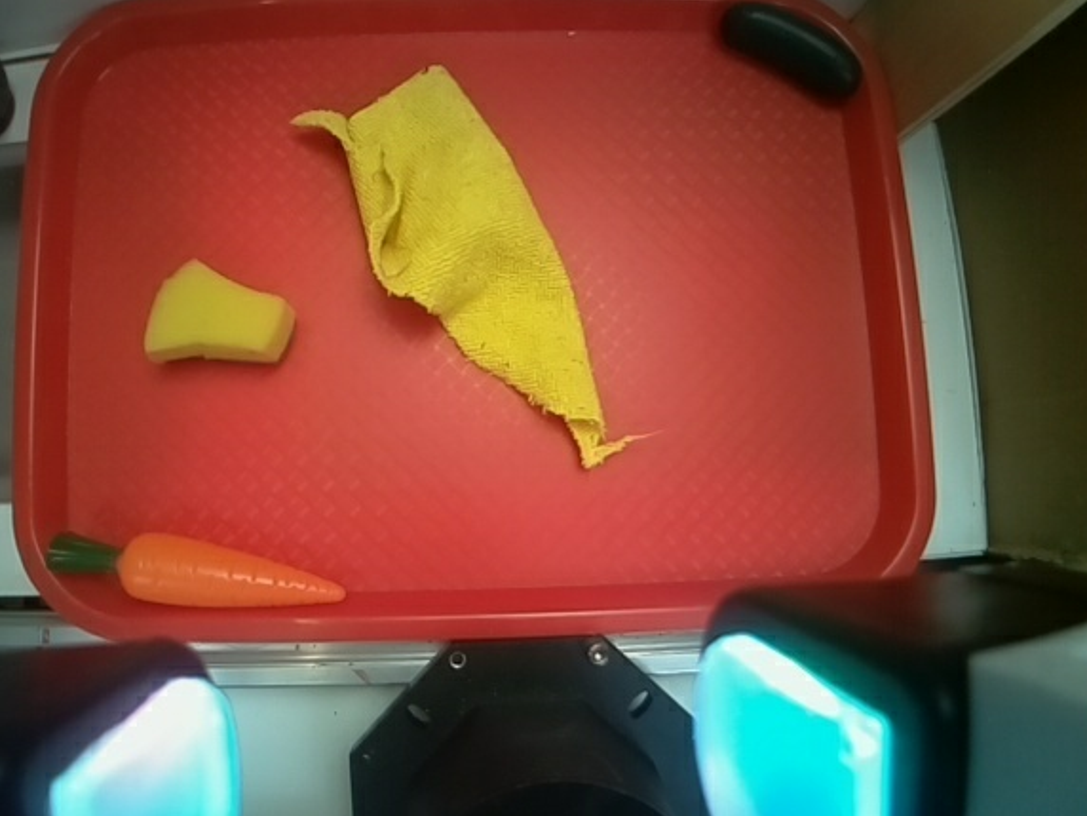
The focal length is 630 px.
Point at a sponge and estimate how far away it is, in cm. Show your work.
Location: (219, 316)
Edge pixels: (151, 310), (295, 313)
Size in pixels = √((295 − 151)² + (313 − 310)²) = 144 px
Real size ≈ 6.6 cm
Depth = focal length × real size ÷ size in pixels = 630 × 6.6 ÷ 144 = 28.9 cm
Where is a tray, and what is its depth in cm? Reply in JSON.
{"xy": [464, 613], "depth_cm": 26.7}
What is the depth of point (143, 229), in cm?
29.9
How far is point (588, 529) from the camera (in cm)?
28.8
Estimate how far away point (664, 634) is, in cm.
27.6
